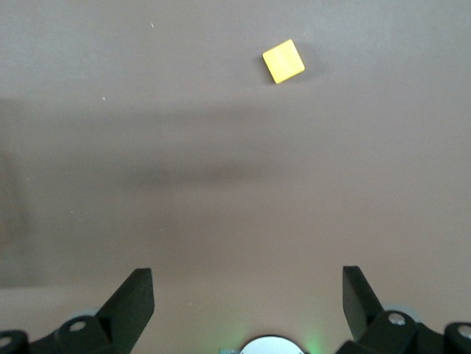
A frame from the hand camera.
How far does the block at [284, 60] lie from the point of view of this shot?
Depth: 499 mm.
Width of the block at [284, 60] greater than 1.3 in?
Yes.
